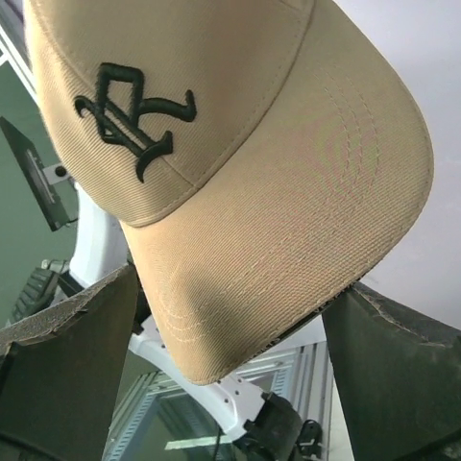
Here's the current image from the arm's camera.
> Please check if the fingers are aligned to the tan cap within 2.3 centimetres.
No
> what's the forward distance to the tan cap from the fingertips along the gripper's pointing direction
A rough figure will do. Spell it out.
Four centimetres
